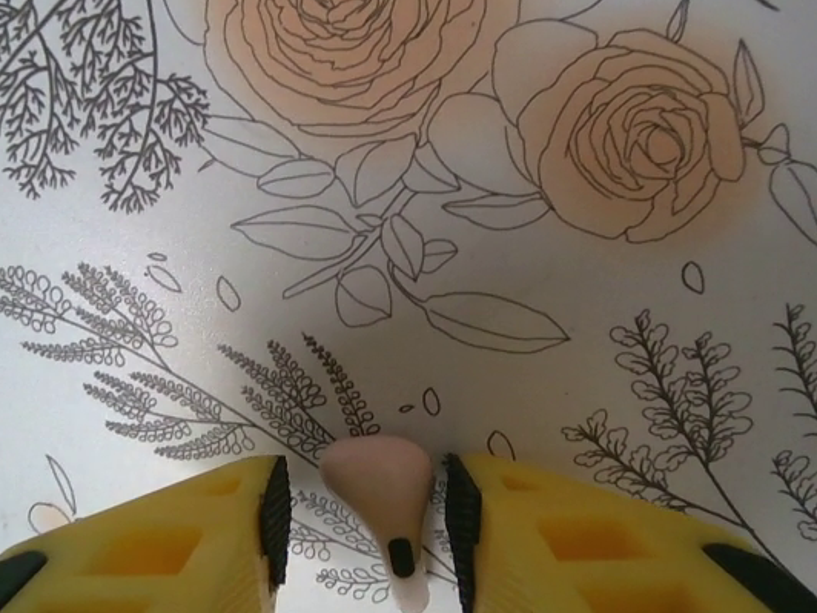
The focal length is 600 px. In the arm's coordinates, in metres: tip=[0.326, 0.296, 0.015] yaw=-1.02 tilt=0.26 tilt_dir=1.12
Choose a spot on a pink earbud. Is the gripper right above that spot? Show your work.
Pink earbud: at (378, 486)
Spot straight below the gripper: (371, 481)
Offset right in the picture ≈ 0.002 m
Offset up in the picture ≈ 0.001 m
Picture right, in the arm's axes = (cos(yaw), sin(yaw)) = (cos(-1.02), sin(-1.02)) = (0.523, -0.852)
Picture up, in the arm's axes = (-sin(yaw), cos(yaw)) = (0.852, 0.523)
Move = offset right × picture right + offset up × picture up = 0.002 × (0.523, -0.852) + 0.001 × (0.852, 0.523) = (0.002, -0.001) m
Goal = tip + move = (0.326, 0.296) + (0.002, -0.001) = (0.328, 0.295) m
Distance to move = √(0.002² + (-0.001)²) = 0.002 m
Lined up (within 0.02 m)? 0.002 < 0.02, so yes
